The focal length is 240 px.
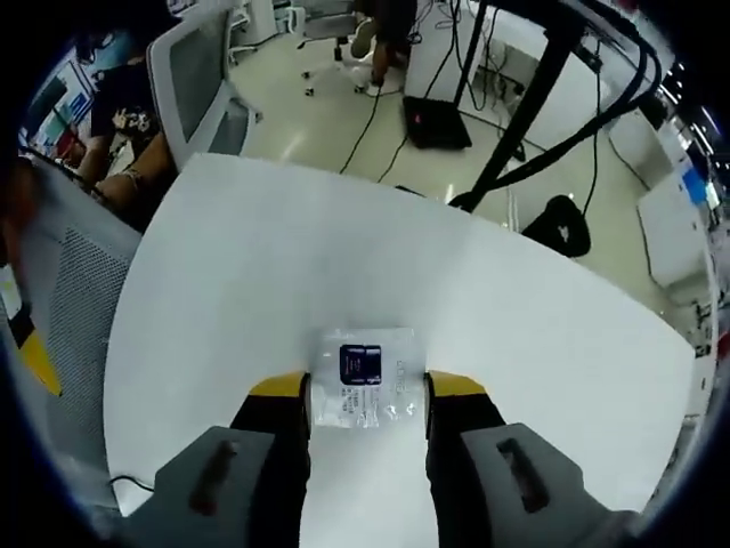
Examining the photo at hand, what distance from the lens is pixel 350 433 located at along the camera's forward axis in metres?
0.124

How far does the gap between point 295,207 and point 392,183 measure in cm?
101.1

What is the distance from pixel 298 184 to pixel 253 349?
13.0cm

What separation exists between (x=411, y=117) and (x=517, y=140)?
105.3 centimetres

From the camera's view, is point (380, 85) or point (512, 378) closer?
point (512, 378)

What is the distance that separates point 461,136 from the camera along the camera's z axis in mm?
1127

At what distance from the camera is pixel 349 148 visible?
1155 millimetres

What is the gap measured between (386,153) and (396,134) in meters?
0.177

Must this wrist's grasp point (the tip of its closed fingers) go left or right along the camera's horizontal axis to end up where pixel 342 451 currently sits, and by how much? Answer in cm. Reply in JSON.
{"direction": "left", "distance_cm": 2.7}

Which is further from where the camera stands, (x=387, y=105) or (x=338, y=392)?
(x=387, y=105)

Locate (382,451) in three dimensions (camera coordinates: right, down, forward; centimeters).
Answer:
(1.0, 11.6, 12.2)

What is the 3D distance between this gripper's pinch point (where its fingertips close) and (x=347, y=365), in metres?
0.023

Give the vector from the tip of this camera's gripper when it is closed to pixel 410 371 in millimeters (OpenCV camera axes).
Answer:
(14, 4, 4)

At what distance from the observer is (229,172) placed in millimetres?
186

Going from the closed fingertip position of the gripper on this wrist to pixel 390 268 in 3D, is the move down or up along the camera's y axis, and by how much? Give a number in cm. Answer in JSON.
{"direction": "up", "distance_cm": 5.6}

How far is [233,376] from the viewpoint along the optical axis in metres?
0.137

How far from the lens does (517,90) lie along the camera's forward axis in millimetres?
1087

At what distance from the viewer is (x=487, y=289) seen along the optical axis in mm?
153

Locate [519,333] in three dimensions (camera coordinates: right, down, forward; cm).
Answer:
(10.9, 4.6, 14.4)

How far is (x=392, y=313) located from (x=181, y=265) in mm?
176

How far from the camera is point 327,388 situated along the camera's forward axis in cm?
12.6

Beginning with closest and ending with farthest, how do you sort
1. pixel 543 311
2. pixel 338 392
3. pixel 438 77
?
pixel 338 392, pixel 543 311, pixel 438 77

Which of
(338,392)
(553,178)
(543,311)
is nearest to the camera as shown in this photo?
(338,392)

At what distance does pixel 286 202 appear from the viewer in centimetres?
17.5

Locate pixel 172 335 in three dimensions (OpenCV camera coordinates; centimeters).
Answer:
(-15.8, 5.3, 14.4)

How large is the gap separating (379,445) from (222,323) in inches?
5.30

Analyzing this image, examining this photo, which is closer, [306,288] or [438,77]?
[306,288]
